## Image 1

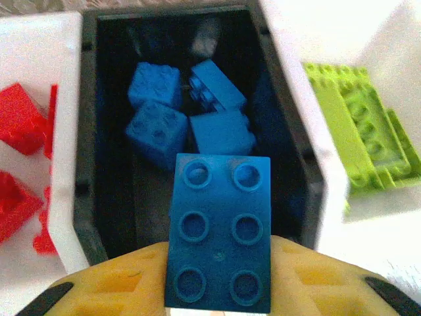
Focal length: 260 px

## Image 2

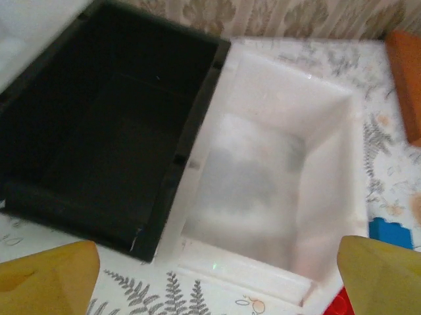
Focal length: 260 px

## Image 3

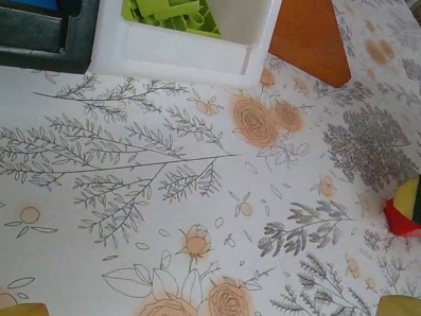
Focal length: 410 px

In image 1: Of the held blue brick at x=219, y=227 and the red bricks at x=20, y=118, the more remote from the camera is the red bricks.
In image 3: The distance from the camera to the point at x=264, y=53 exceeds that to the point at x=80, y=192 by 2.8 in.
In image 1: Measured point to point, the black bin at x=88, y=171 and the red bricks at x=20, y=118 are 4.2 in apart.
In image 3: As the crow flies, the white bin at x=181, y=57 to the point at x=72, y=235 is 4.7 in.
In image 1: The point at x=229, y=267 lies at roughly 3.1 in from the camera.
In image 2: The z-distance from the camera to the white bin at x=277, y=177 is 10.0 in.
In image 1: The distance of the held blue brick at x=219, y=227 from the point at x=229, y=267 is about 0.5 in.
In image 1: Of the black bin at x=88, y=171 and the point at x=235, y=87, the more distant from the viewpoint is the point at x=235, y=87.
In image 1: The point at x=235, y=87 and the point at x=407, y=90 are 5.3 in apart.
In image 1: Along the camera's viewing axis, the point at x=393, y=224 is 6.0 in out.
